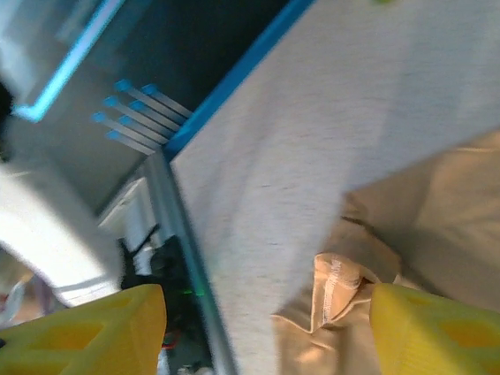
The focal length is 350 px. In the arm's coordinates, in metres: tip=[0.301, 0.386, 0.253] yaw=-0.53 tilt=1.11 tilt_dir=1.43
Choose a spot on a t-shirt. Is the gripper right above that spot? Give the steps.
T-shirt: at (344, 289)
Where the gripper would land: (460, 343)
Offset right in the image ≈ -0.060 m
Offset up in the image ≈ 0.037 m
Image right, in the arm's axes = (cos(yaw), sin(yaw)) = (cos(-0.53), sin(-0.53)) = (0.863, -0.506)
Image up, in the arm's axes = (-sin(yaw), cos(yaw)) = (0.506, 0.863)
Move = offset right × image right + offset up × image up = -0.060 × (0.863, -0.506) + 0.037 × (0.506, 0.863) = (-0.033, 0.062) m
New position = tip + move = (0.301, 0.386) + (-0.033, 0.062) = (0.268, 0.448) m
Distance to move = √((-0.033)² + 0.062²) = 0.070 m
Lined up (within 0.02 m)? 0.070 ≥ 0.02, so no
